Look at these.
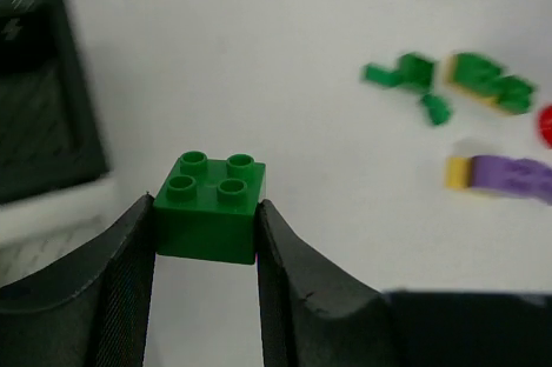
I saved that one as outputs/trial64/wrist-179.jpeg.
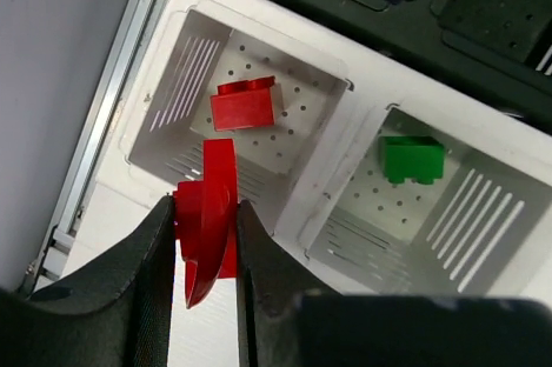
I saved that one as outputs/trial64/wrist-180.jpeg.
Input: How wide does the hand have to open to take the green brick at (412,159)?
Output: 3.3 cm.
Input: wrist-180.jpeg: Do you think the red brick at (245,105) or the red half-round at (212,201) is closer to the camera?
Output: The red half-round.
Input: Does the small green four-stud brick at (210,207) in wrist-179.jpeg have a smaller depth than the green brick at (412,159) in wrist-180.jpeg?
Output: Yes.
